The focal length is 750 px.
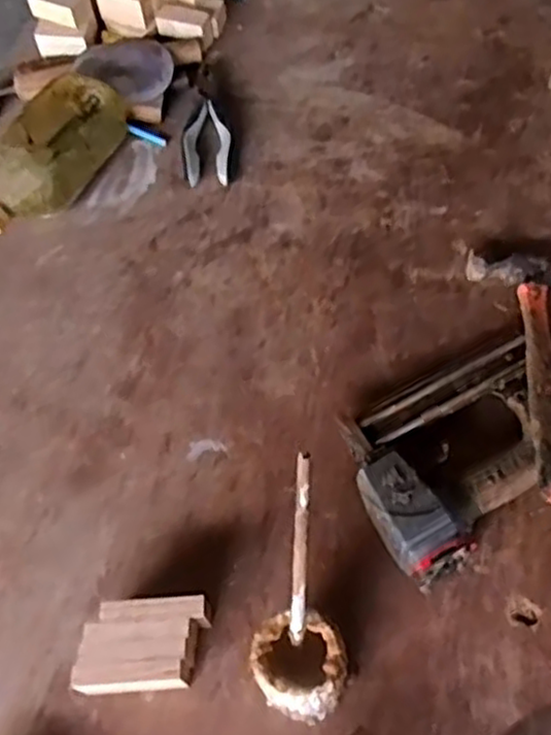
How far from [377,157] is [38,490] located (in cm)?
52.1

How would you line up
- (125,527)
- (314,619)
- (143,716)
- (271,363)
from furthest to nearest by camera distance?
(271,363)
(125,527)
(143,716)
(314,619)

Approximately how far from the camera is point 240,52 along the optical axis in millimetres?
971

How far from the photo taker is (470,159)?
86.6 centimetres

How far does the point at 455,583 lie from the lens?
24.49 inches

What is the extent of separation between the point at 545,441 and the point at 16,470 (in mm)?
470

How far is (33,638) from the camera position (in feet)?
2.061

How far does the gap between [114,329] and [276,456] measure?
0.734ft

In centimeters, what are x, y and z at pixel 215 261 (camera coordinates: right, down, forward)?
(-6.3, -11.3, 81.2)

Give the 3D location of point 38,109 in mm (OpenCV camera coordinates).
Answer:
(-267, -292, 879)

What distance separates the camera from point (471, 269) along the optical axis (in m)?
0.755

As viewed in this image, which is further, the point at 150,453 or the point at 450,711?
the point at 150,453

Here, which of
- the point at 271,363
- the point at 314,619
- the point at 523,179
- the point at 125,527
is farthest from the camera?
the point at 523,179

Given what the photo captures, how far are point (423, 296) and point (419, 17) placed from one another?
0.459m

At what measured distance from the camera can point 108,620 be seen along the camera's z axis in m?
0.592

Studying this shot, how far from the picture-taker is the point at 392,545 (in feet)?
1.967

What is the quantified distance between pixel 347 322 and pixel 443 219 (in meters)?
0.172

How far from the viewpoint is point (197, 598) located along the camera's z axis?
1.946 feet

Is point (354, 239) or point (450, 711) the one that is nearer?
point (450, 711)

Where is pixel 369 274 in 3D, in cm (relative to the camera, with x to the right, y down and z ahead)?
(10.1, -9.9, 79.9)

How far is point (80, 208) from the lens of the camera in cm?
87.0

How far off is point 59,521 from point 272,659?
0.829 feet

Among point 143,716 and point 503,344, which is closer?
point 143,716
